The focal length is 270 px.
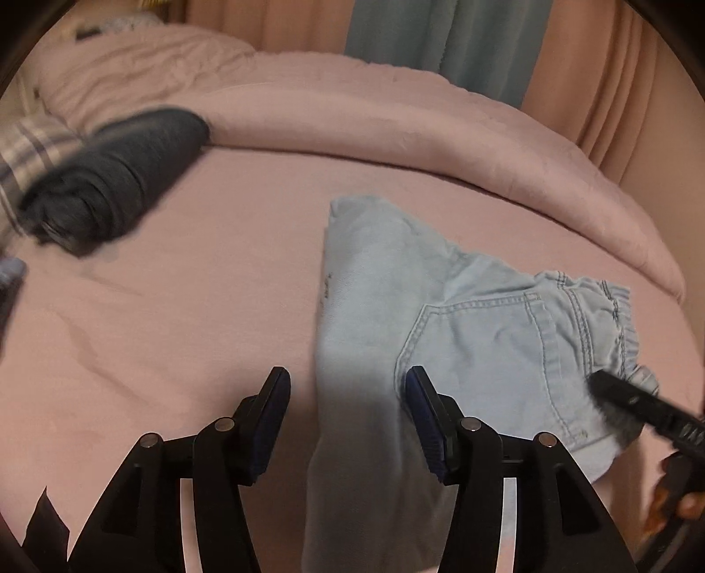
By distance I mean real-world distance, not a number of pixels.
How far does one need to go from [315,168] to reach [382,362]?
24.0 cm

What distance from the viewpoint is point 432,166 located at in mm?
297

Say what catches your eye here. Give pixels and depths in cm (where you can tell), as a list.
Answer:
- rolled dark-blue garment (119, 181)
- pink sheet (176, 309): 14.7 cm
- bunched pink duvet (397, 124): 26.5 cm

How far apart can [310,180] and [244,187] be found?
0.221ft

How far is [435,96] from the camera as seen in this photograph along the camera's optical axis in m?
0.46

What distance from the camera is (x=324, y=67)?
1.721 feet

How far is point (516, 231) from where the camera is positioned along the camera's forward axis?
0.27 meters

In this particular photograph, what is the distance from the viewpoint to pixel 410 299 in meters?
0.14

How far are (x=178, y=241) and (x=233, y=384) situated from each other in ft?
0.43

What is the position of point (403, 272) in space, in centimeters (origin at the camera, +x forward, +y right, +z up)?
(14.7, 2.9, 1.6)

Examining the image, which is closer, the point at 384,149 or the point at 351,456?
the point at 351,456

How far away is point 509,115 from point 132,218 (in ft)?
2.85

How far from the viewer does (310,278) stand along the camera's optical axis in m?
0.18

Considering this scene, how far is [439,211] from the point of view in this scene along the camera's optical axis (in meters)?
0.26

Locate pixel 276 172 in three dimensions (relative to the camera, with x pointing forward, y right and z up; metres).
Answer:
(0.263, -0.080, 0.139)

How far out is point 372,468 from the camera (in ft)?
0.32

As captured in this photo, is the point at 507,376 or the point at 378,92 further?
the point at 378,92

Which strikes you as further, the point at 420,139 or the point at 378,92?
the point at 378,92
